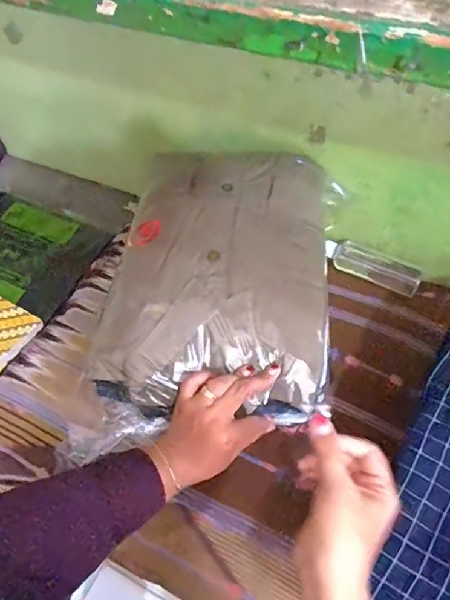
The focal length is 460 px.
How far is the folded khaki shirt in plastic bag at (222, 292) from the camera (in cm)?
54.7
